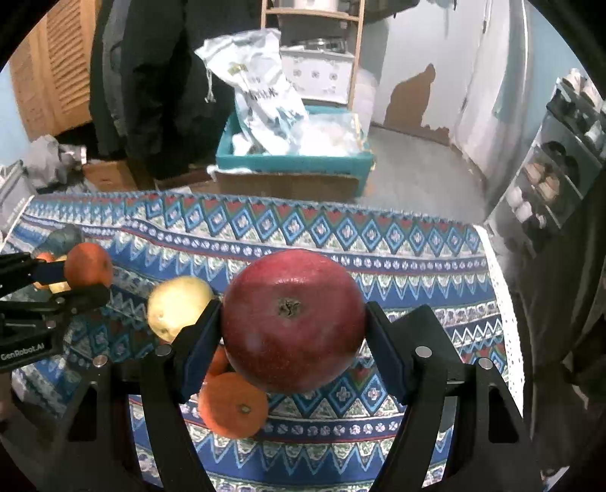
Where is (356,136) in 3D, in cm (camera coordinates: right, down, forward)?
(13.4, -22.9, 44.6)

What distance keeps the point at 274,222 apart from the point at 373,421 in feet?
0.91

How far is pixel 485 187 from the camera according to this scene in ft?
3.63

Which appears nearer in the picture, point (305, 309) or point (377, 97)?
point (305, 309)

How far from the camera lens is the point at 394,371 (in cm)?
7.0

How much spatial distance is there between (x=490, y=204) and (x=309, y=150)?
4.094 feet

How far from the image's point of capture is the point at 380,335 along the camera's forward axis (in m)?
0.09

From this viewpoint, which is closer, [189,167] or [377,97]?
[189,167]

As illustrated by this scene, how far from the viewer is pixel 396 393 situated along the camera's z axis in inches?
2.56

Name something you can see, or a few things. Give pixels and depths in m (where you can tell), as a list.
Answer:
- large red apple (291, 319): 0.087 m
- round dark glass plate (62, 235)
- small reddish-orange fruit (217, 361)
- white plastic bag (261, 91): 0.468 m

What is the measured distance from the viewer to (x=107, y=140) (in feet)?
1.65

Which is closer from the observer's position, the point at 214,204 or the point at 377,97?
the point at 214,204

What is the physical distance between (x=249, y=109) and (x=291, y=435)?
59.8 cm

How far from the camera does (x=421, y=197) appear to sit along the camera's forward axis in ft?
3.29

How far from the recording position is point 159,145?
0.54 meters

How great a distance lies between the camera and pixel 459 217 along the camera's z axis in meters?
0.94

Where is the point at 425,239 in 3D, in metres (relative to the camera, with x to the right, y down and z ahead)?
(0.198, -0.007, 0.311)

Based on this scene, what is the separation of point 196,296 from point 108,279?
0.271 feet
